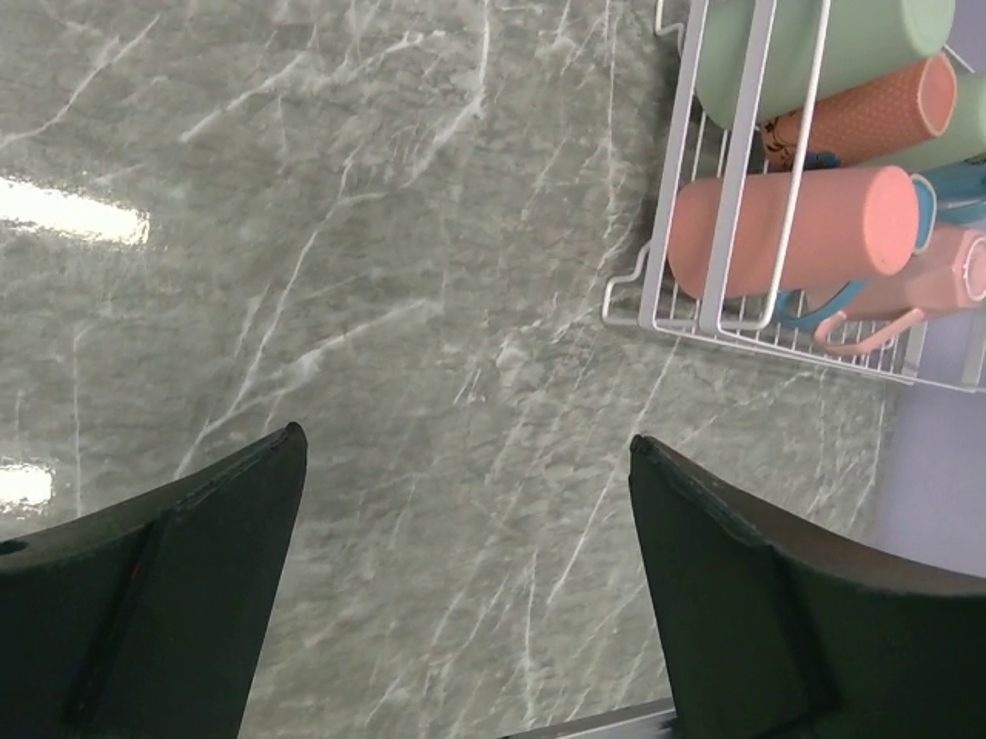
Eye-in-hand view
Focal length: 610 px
Along the approach vector, what's the offset from the TCP to the steel-lined cup near <885, 116>? Answer in cm. Digits only.
30.8
How should I move, left or right, to get my gripper in line with the steel-lined cup near <885, 116>?
right
how far the pale pink mug near <943, 280> from gripper fingers
Answer in cm. Digits only.
44.4
